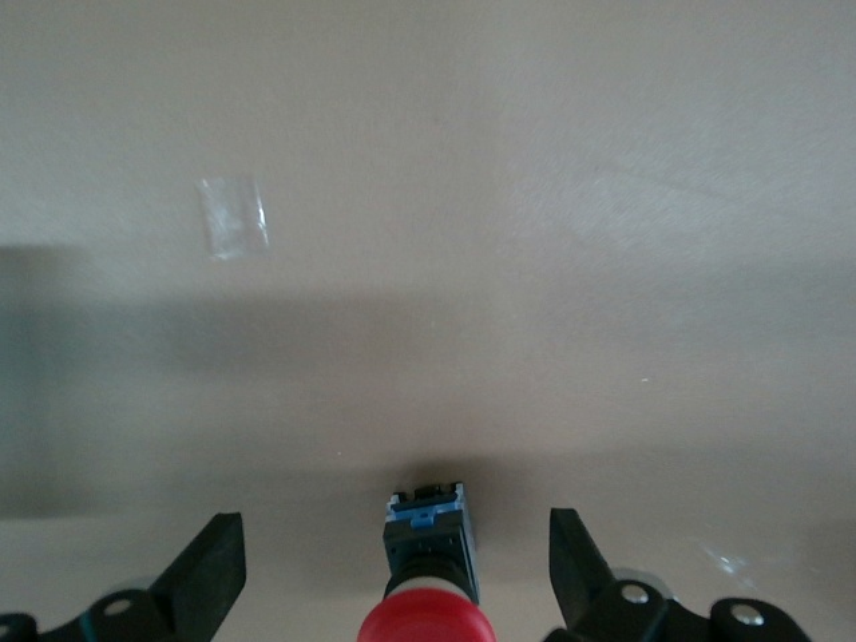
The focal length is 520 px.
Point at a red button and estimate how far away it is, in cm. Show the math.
Location: (420, 614)
Endpoints: (368, 615), (483, 615)
Size in the image = 483 − 368 = 115 px
Physical size ≈ 3.1 cm
Distance = focal length × physical size / size in the image = 520 × 3.1 / 115 = 14.0 cm
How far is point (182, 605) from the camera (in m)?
0.11
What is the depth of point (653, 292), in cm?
20.1
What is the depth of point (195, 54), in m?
0.19
